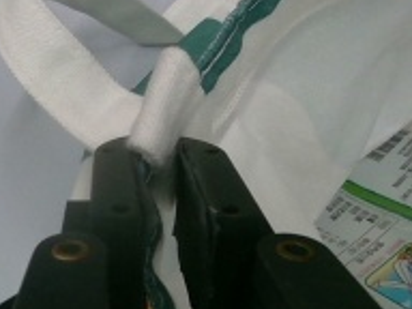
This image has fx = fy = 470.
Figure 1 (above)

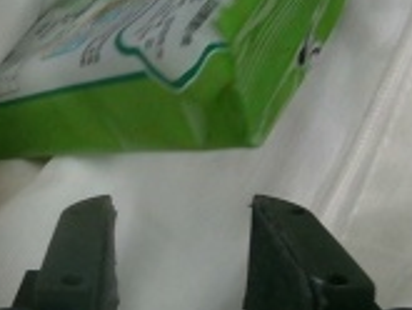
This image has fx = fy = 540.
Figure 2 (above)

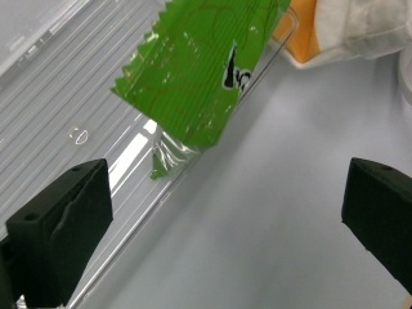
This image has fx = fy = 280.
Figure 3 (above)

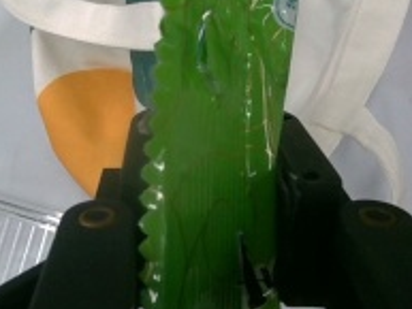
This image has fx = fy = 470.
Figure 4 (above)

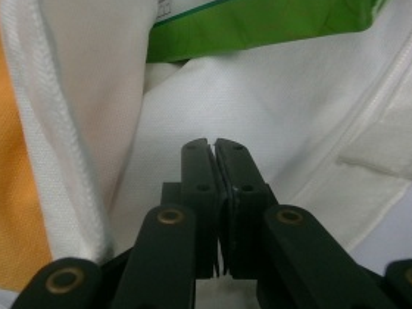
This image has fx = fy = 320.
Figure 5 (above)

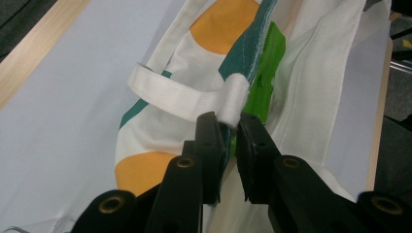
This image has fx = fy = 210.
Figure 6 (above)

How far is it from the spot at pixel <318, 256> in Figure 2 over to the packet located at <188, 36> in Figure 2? They're about 4.5 centimetres apart.
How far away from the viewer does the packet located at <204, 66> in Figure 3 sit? 7.4 centimetres.
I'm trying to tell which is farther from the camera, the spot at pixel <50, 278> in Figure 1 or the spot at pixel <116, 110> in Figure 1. It would be the spot at pixel <116, 110> in Figure 1.
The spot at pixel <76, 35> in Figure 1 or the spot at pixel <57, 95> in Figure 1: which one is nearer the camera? The nearer one is the spot at pixel <57, 95> in Figure 1.
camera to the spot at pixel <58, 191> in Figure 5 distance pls That's 7.5 centimetres.
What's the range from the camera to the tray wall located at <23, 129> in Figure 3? 19.5 centimetres.
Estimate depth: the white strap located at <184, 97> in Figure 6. Maybe 13.5 centimetres.
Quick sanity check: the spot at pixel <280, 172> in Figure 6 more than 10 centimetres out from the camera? No
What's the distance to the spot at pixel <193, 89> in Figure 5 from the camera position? Close to 11.6 centimetres.
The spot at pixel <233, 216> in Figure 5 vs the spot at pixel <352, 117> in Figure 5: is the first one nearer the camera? Yes
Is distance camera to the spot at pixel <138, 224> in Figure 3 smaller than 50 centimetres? Yes
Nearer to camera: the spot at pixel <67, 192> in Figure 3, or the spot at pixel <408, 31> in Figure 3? I'd say the spot at pixel <67, 192> in Figure 3.
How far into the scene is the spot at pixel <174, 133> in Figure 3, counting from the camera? The spot at pixel <174, 133> in Figure 3 sits about 7.0 centimetres away.
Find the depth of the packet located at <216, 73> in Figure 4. The depth is 7.8 centimetres.
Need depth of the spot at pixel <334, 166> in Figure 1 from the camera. Maybe 21.8 centimetres.
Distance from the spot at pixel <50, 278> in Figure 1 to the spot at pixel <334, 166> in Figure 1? Roughly 17.3 centimetres.
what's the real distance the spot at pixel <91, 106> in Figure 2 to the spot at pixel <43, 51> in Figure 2 ~3.2 centimetres
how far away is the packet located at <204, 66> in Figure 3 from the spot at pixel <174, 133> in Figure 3 Close to 2.0 centimetres.
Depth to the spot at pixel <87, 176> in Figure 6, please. Roughly 26.7 centimetres from the viewpoint.
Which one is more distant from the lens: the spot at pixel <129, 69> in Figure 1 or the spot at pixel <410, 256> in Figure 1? Probably the spot at pixel <129, 69> in Figure 1.
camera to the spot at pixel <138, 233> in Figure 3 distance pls 20.1 centimetres or so.
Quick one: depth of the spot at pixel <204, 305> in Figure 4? 7.9 centimetres from the camera.
